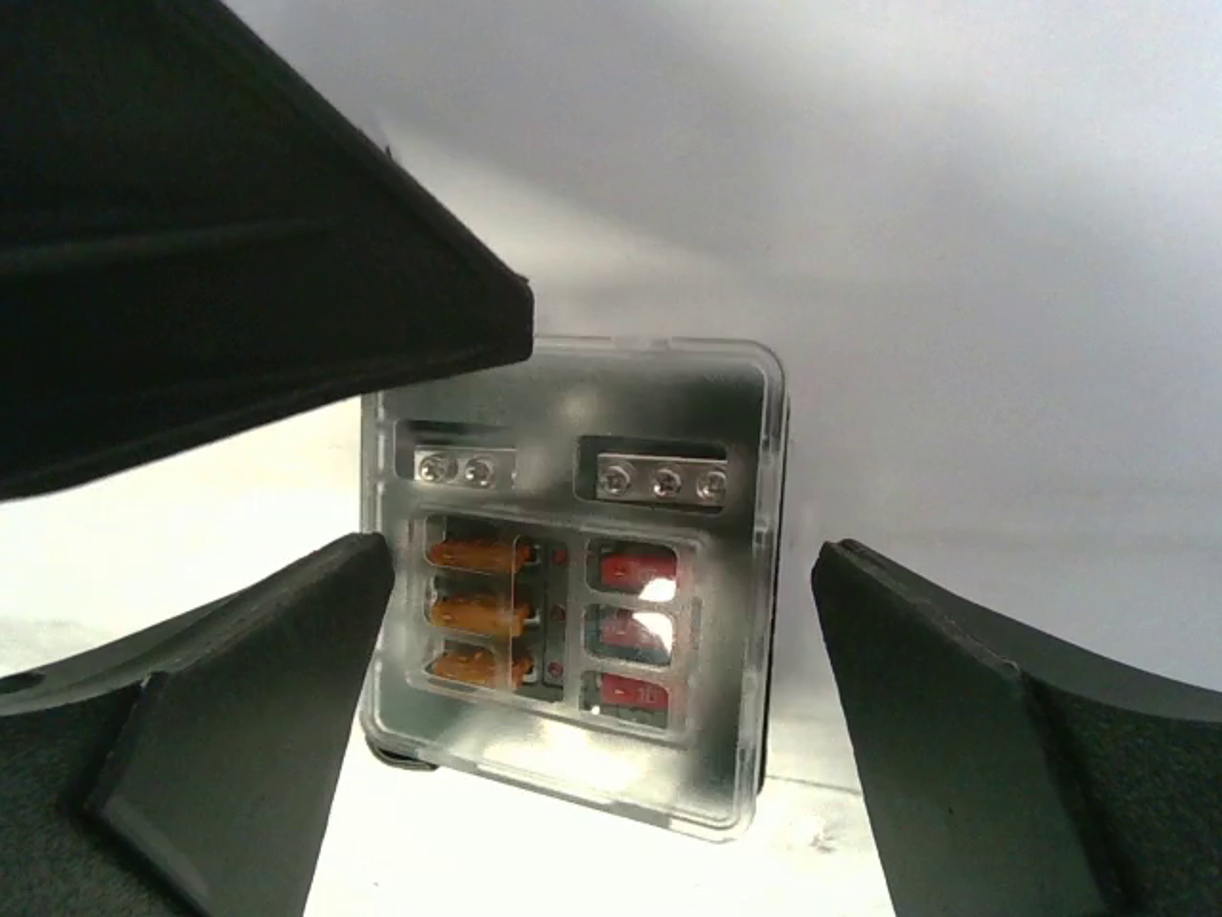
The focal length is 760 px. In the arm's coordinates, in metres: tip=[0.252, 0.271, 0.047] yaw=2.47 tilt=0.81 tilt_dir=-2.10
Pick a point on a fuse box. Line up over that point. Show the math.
Fuse box: pixel (575, 501)
Spot straight below the gripper: (583, 559)
Error right in the image ≈ 0.000 m
Error up in the image ≈ 0.011 m
Image right, in the arm's axes = (cos(yaw), sin(yaw)) = (cos(2.47), sin(2.47)) = (-0.783, 0.622)
Image up, in the arm's axes = (-sin(yaw), cos(yaw)) = (-0.622, -0.783)
Move = error right × image right + error up × image up = 0.000 × (-0.783, 0.622) + 0.011 × (-0.622, -0.783) = (-0.007, -0.009) m
New position = tip + move = (0.252, 0.271) + (-0.007, -0.009) = (0.245, 0.262) m
Length of the move = √((-0.007)² + (-0.009)²) = 0.011 m
Lined up before the move (within 0.02 m)? 0.011 < 0.02, so yes
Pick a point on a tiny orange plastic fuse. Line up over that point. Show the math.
Tiny orange plastic fuse: pixel (468, 554)
Spot straight below the gripper: (583, 559)
Error right in the image ≈ -0.021 m
Error up in the image ≈ 0.001 m
Image right, in the arm's axes = (cos(yaw), sin(yaw)) = (cos(2.47), sin(2.47)) = (-0.783, 0.622)
Image up, in the arm's axes = (-sin(yaw), cos(yaw)) = (-0.622, -0.783)
Move = error right × image right + error up × image up = -0.021 × (-0.783, 0.622) + 0.001 × (-0.622, -0.783) = (0.016, -0.014) m
New position = tip + move = (0.252, 0.271) + (0.016, -0.014) = (0.268, 0.257) m
Length of the move = √(0.016² + (-0.014)²) = 0.021 m
Lined up before the move (within 0.02 m)? 0.021 ≥ 0.02, so no
